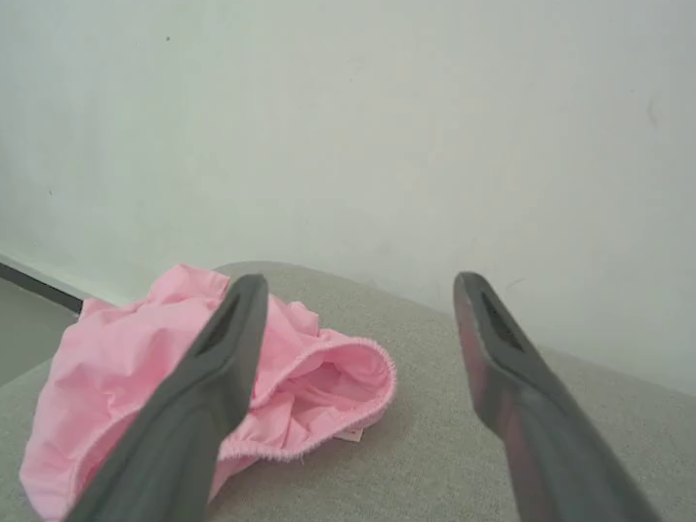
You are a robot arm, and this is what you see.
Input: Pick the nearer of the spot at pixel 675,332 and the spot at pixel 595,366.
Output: the spot at pixel 595,366
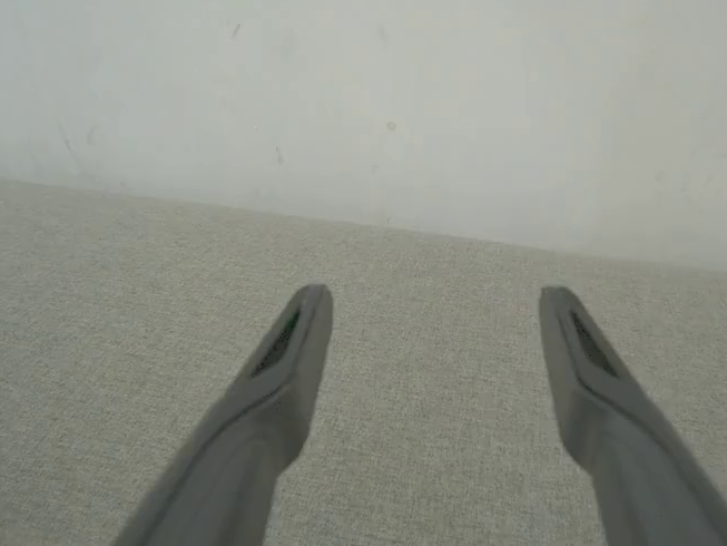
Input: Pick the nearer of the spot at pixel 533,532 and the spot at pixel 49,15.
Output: the spot at pixel 533,532
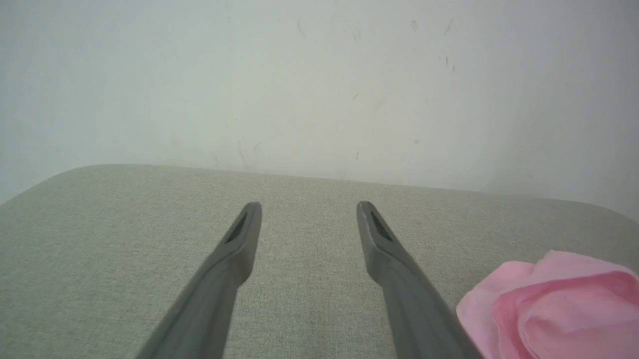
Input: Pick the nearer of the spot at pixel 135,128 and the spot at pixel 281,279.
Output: the spot at pixel 281,279
